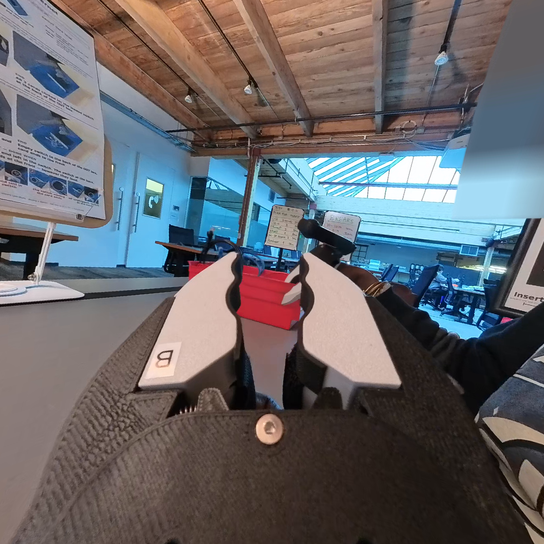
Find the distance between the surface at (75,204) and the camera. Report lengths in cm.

46.5 centimeters

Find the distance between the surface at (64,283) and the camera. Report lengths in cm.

54.9 centimeters

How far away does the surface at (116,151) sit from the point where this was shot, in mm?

4274 millimeters

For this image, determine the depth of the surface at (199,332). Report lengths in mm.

77 millimeters

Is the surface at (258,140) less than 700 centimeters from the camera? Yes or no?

yes

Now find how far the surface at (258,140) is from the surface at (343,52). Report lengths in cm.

237.7 centimeters

